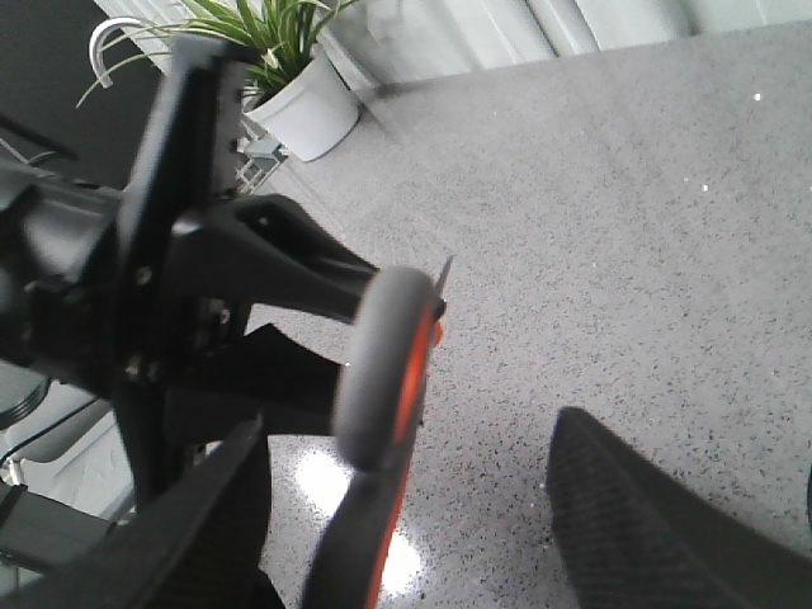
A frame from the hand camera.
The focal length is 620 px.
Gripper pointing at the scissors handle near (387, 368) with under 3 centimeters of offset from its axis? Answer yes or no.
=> Yes
